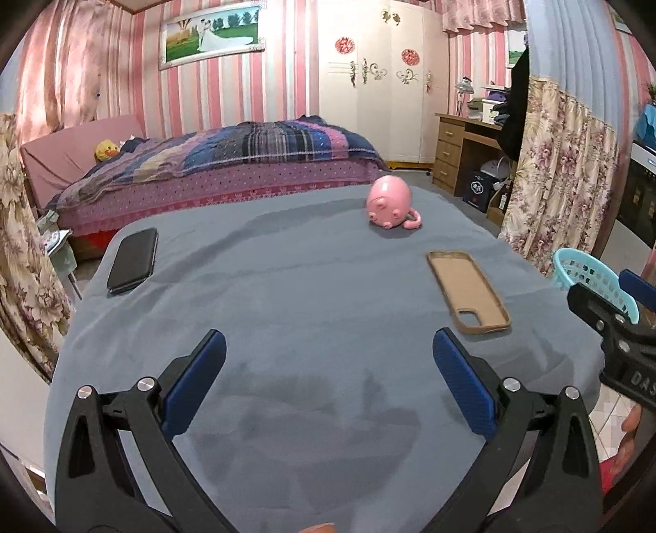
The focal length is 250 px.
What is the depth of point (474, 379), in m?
0.069
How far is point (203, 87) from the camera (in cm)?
221.8
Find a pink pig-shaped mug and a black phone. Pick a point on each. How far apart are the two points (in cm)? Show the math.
Pink pig-shaped mug: at (392, 203), depth ≈ 38.6 cm
Black phone: at (133, 260), depth ≈ 30.8 cm
Offset across the image ≈ 41.2 cm
Depth offset = 38.6 - 30.8 = 7.8 cm
Distance = sqrt(offset across the image^2 + depth offset^2) = sqrt(41.2^2 + 7.8^2) = 41.9 cm
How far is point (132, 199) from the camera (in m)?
1.016
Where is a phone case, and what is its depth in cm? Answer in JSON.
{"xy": [468, 291], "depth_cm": 27.9}
